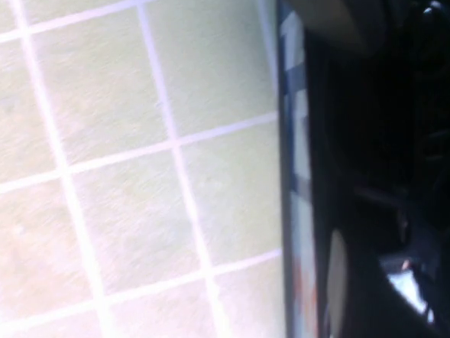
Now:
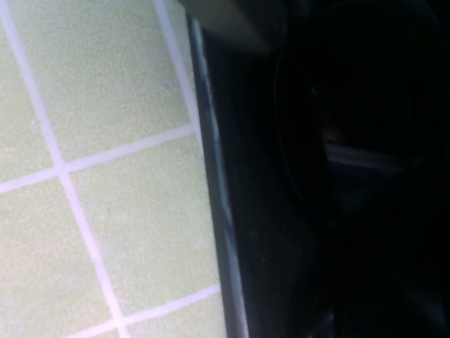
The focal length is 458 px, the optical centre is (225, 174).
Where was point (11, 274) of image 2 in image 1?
[125, 225]
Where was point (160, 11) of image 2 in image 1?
[264, 20]
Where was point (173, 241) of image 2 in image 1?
[257, 208]
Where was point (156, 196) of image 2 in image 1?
[246, 170]
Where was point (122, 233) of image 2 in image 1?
[217, 198]
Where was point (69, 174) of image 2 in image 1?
[180, 147]
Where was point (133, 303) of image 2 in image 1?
[220, 257]
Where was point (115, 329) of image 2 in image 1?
[203, 278]
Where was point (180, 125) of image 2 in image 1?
[270, 111]
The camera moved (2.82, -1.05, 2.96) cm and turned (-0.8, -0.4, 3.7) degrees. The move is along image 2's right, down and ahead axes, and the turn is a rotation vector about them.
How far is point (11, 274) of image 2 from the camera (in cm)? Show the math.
In image 1: (125, 225)
Lens distortion: small
Without the rotation = (125, 225) rotated by (0.8, 0.4, -3.7) degrees = (132, 225)
Disparity in x = 132 - 11 = 121 px
Pixels from centre = 132 - 225 = -93 px
Depth = (focal length * move right - pixels from centre * move ahead) / disparity = (458 * 2.82 - (-93) * 2.96) / 121 = (1291.56 - (-275.28)) / 121 = 1566.84 / 121 = 12.9 cm
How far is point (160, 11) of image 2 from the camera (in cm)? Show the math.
In image 1: (264, 20)
Lens distortion: small
Without the rotation = (264, 20) rotated by (0.8, 0.4, -3.7) degrees = (257, 10)
Disparity in x = 257 - 160 = 97 px
Pixels from centre = 257 - 225 = 32 px
Depth = (focal length * move right - pixels from centre * move ahead) / disparity = (458 * 2.82 - 32 * 2.96) / 97 = (1291.56 - 94.72) / 97 = 1196.84 / 97 = 12.3 cm
